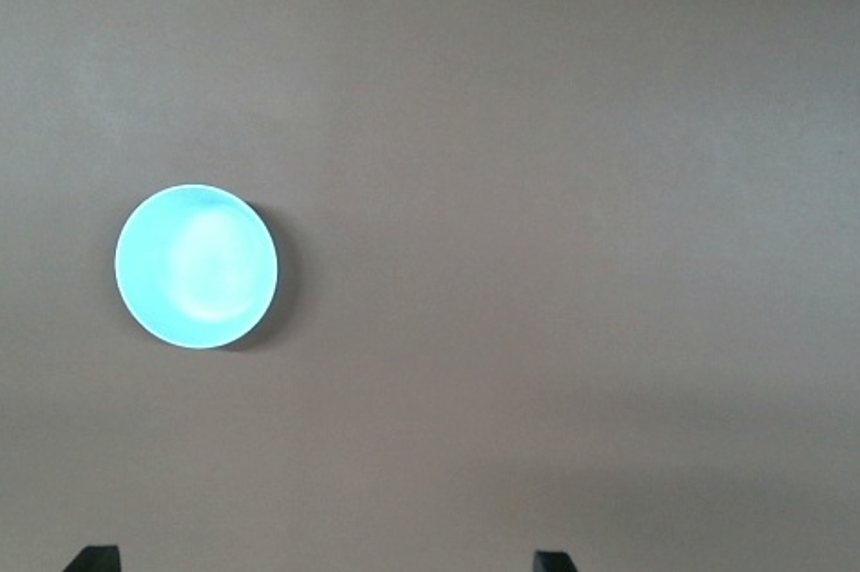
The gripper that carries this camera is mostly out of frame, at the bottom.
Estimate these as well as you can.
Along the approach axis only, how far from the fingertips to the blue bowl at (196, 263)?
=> 39.6 centimetres
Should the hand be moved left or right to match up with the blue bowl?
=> left
